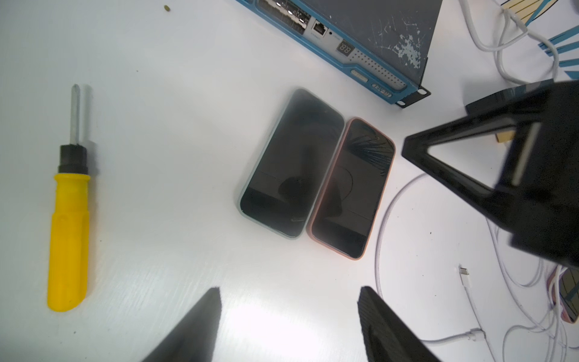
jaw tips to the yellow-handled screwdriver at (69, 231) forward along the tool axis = 5.4 cm
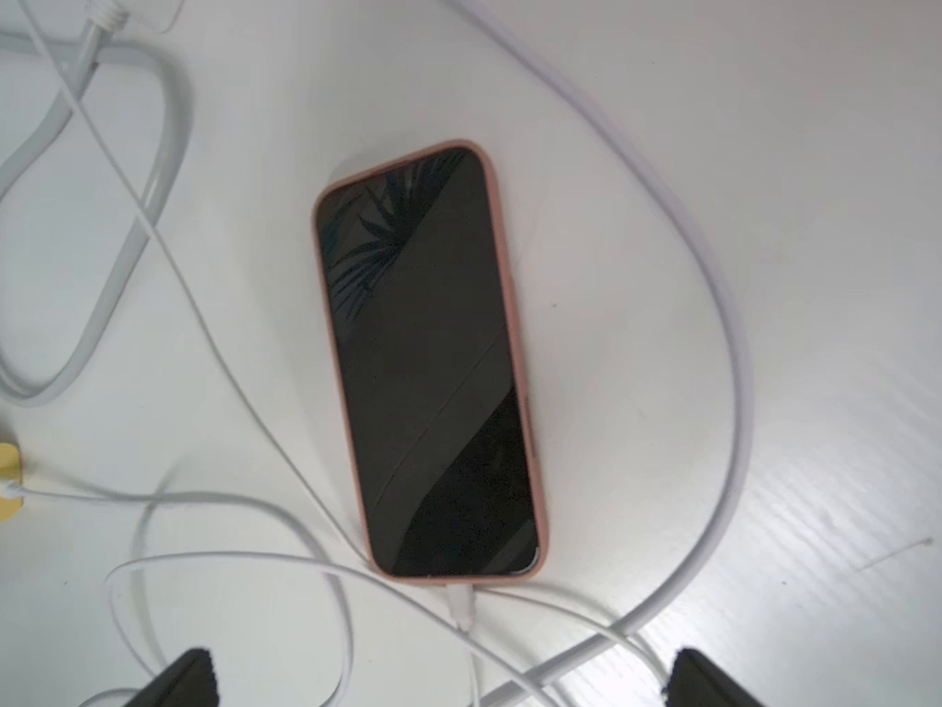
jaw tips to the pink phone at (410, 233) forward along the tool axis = 12.6 cm
